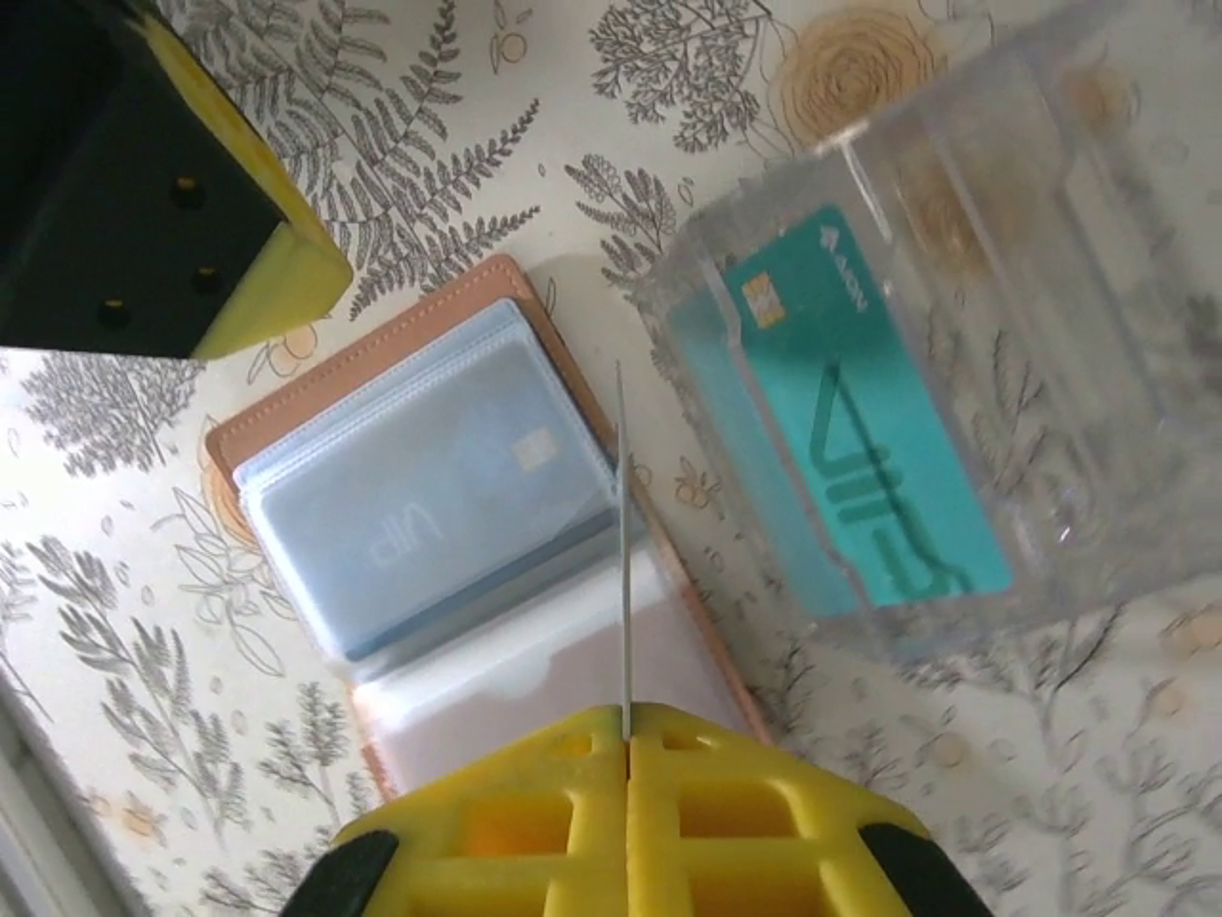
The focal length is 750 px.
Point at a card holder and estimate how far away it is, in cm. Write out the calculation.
Position in the image: (447, 491)
Edges: (282, 584), (577, 414)
Apparent size = √((577 − 282)² + (584 − 414)²) = 340 px
Actual size ≈ 9.4 cm
Distance from the camera = focal length × actual size ÷ apparent size = 750 × 9.4 ÷ 340 = 20.7 cm
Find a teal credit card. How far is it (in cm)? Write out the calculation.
Position in the image: (842, 386)
Edges: (773, 242), (941, 596)
Apparent size = √((941 − 773)² + (596 − 242)²) = 392 px
Actual size ≈ 8.4 cm
Distance from the camera = focal length × actual size ÷ apparent size = 750 × 8.4 ÷ 392 = 16.1 cm
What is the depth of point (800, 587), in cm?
19.8
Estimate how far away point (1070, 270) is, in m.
0.183
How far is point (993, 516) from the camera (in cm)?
14.6
